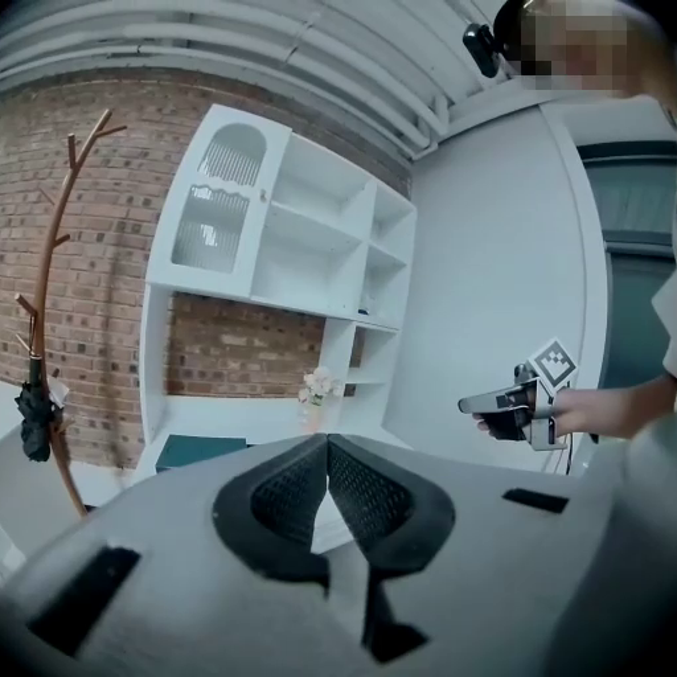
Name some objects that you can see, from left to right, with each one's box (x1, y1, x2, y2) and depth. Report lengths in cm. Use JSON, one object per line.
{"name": "white desk", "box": [132, 397, 409, 553], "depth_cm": 81.6}
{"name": "white cabinet", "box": [140, 106, 415, 444], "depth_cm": 52.5}
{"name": "dark green box", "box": [156, 435, 247, 473], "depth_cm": 42.9}
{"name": "potted plant", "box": [299, 366, 338, 434], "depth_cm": 72.5}
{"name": "pink flower vase", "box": [303, 402, 323, 435], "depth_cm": 81.0}

